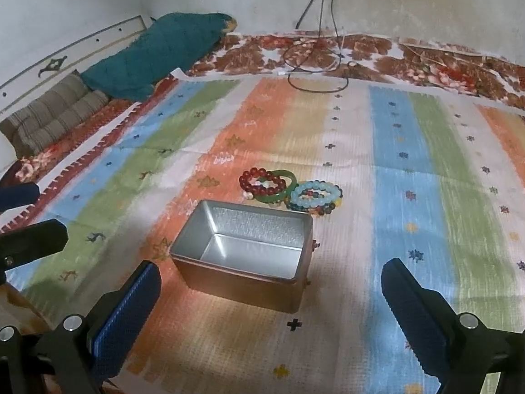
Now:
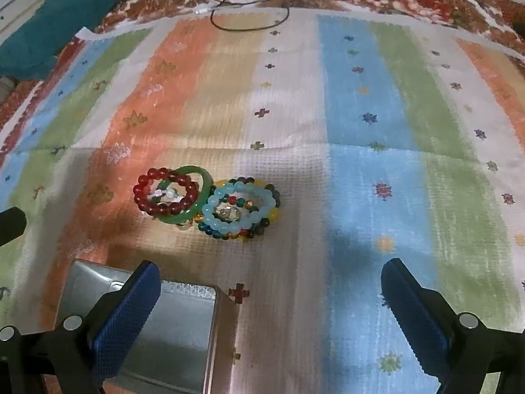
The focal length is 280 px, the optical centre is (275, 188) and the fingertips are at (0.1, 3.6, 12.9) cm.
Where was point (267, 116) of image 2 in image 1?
[334, 148]
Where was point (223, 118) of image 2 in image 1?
[303, 147]
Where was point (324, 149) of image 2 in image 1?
[372, 169]
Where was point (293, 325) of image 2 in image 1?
[349, 266]
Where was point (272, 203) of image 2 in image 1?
[337, 194]
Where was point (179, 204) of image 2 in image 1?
[274, 189]
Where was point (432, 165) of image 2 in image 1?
[445, 185]
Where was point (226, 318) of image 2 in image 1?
[306, 257]
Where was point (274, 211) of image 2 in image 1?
[338, 199]
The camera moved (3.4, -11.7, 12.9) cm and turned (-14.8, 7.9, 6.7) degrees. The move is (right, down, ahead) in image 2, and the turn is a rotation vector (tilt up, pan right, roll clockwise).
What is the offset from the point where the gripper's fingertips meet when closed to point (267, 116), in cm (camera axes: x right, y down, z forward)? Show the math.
Match in image 1: (334, 148)
Lens distortion: small
Without the rotation = (334, 148) rotated by (14.8, -7.9, -6.7) degrees = (288, 66)
Disparity in y = 66 - 116 = -50 px
Pixels from centre = 66 - 188 = -122 px
Depth = (focal length * move down - pixels from centre * move ahead) / disparity = (280 * (-11.7) - (-122) * 12.9) / (-50) = (-3276 - (-1573.8)) / (-50) = -1702.2 / (-50) = 34.0 cm
Right of the camera: about -0.9 cm
Down from the camera: about -8.9 cm
Offset = (right, down, depth) - fingertips = (-0.9, -8.9, 34.0) - (0.1, 3.6, 12.9) = (-1.0, -12.5, 21.1) cm
If I closed now, would that point be between the fingertips? no
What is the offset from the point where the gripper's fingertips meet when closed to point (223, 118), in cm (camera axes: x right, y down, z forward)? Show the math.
Match in image 1: (303, 147)
Lens distortion: small
Without the rotation = (303, 147) rotated by (14.8, -7.9, -6.7) degrees = (255, 68)
Disparity in y = 68 - 118 = -50 px
Pixels from centre = 68 - 188 = -120 px
Depth = (focal length * move down - pixels from centre * move ahead) / disparity = (280 * (-11.7) - (-120) * 12.9) / (-50) = (-3276 - (-1548)) / (-50) = -1728 / (-50) = 34.6 cm
Right of the camera: about -6.7 cm
Down from the camera: about -8.9 cm
Offset = (right, down, depth) - fingertips = (-6.7, -8.9, 34.6) - (0.1, 3.6, 12.9) = (-6.8, -12.5, 21.7) cm
If I closed now, would that point be between the fingertips? no
